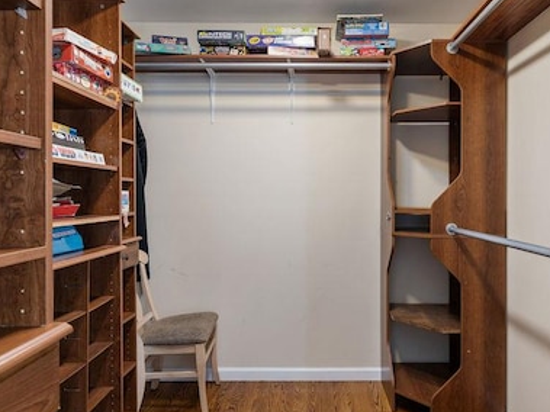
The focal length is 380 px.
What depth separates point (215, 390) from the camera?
2460 mm

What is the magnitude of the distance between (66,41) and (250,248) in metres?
1.55

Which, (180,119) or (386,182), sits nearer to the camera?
(386,182)

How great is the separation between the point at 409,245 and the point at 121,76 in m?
1.88

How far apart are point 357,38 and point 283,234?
130cm

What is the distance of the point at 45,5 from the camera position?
948mm

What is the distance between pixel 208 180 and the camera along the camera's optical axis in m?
2.58

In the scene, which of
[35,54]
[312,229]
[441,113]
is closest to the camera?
[35,54]

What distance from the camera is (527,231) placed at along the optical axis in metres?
1.64

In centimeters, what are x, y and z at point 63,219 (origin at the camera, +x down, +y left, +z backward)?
(5, 69, -136)

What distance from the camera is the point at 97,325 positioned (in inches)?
67.2

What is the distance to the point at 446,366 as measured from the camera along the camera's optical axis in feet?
7.70

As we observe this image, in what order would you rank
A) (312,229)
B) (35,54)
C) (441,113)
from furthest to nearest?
1. (312,229)
2. (441,113)
3. (35,54)

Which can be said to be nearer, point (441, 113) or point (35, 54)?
point (35, 54)

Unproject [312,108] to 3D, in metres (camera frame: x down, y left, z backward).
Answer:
(-0.65, -0.27, -2.48)

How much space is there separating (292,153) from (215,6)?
99 cm

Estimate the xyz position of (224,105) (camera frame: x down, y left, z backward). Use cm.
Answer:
(-66, 31, -255)

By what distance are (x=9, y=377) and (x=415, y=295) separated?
85.2 inches

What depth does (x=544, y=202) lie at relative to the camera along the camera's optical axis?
150 cm

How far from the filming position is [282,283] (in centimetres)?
255

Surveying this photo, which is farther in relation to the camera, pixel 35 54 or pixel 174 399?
pixel 174 399

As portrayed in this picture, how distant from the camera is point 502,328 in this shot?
5.98 feet

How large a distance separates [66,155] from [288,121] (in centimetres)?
145
